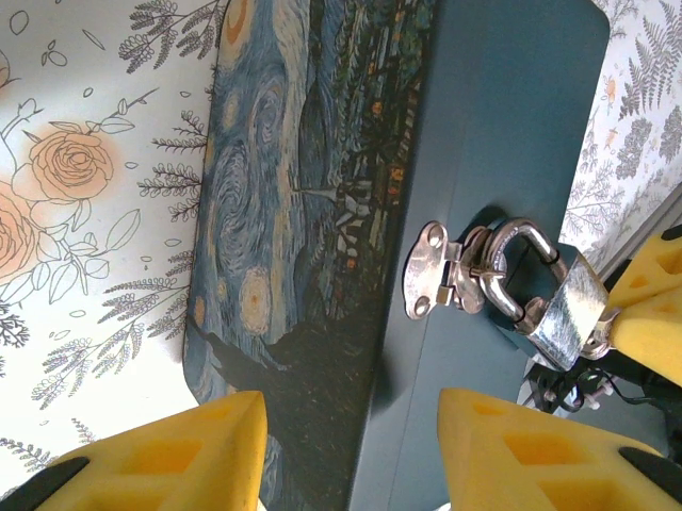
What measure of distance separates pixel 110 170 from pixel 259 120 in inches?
2.85

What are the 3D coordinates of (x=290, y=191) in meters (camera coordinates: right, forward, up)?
(-0.016, 0.121, 0.019)

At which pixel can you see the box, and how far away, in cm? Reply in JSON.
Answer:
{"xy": [321, 213], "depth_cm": 10.8}

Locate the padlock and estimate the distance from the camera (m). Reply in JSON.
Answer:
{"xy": [566, 303], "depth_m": 0.113}

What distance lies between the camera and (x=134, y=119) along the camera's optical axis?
16.8cm

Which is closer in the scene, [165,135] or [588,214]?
[165,135]

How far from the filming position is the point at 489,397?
0.270 feet

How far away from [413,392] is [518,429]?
0.035 meters

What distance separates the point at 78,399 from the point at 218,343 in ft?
0.246

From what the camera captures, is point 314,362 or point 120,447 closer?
point 120,447

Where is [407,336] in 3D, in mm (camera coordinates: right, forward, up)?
(14, 95, -18)

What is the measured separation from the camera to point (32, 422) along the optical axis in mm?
172

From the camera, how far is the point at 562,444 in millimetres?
68

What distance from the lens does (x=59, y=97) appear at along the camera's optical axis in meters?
0.152

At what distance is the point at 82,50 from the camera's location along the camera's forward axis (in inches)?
6.02

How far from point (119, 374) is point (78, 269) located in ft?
0.170

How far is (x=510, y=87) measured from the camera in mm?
99

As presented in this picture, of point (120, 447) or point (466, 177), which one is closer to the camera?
point (120, 447)

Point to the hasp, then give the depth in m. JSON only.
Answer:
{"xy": [433, 272], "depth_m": 0.095}

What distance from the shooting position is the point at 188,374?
0.194m
